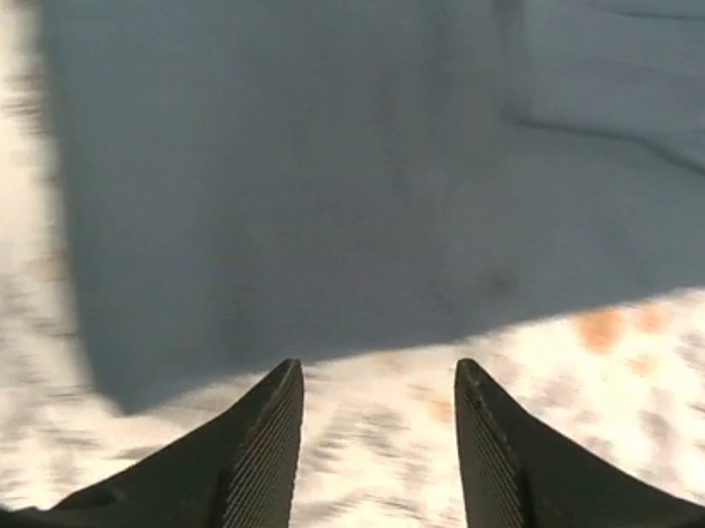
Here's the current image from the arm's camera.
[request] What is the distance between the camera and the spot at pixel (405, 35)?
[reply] 31.1 centimeters
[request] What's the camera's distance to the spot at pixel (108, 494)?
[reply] 7.7 centimeters
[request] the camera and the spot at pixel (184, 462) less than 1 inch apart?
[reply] No
